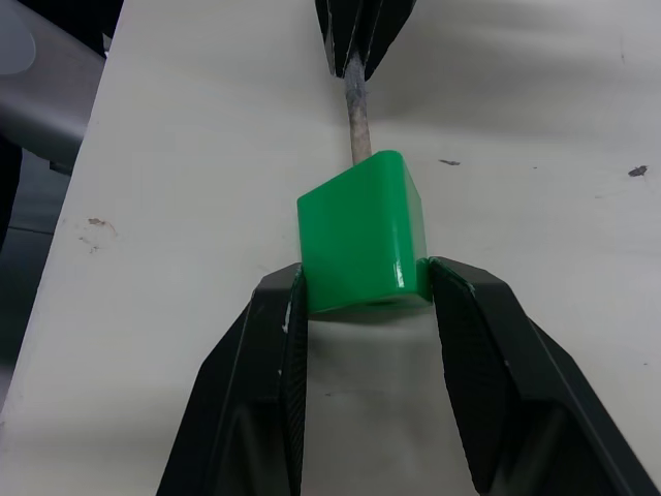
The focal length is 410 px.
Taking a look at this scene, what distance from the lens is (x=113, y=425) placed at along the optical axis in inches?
3.42

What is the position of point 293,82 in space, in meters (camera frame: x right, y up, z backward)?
(-0.011, 0.049, -0.122)

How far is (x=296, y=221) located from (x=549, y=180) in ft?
0.249

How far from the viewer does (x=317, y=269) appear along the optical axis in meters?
0.092

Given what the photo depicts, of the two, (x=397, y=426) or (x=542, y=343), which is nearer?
(x=542, y=343)

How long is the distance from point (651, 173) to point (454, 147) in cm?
6.4

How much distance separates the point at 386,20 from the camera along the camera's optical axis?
0.316ft

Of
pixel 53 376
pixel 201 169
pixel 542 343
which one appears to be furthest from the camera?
pixel 201 169

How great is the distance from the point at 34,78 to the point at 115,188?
232 mm

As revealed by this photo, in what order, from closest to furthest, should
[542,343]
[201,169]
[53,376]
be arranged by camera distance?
[542,343] → [53,376] → [201,169]

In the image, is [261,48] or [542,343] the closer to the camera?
[542,343]

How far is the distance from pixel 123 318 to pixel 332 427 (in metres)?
0.055

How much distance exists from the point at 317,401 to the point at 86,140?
9.2 centimetres

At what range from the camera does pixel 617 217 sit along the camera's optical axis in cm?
11.6

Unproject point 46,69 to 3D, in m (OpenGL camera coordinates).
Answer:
(-0.190, 0.117, -0.268)

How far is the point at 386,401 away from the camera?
0.306ft

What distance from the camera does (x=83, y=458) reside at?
8.4 cm

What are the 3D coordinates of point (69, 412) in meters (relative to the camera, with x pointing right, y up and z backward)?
(-0.057, -0.037, -0.087)

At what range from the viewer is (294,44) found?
4.99 inches

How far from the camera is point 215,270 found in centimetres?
10.1

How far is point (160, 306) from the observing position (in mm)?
96

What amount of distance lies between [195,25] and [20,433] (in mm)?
119
